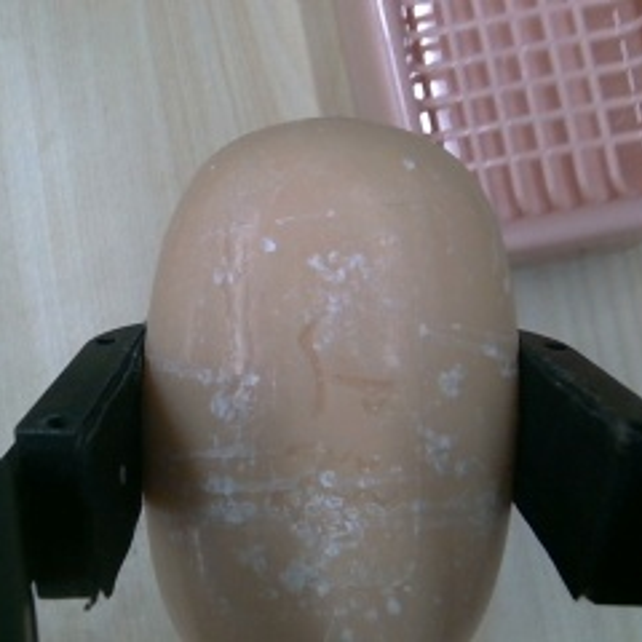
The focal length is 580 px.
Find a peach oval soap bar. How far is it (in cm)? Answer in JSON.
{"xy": [330, 389], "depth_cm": 7.2}
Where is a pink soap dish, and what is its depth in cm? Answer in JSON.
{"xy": [573, 92], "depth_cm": 15.8}
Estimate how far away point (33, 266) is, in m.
0.177
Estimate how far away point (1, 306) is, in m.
0.176
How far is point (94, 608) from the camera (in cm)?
17.1
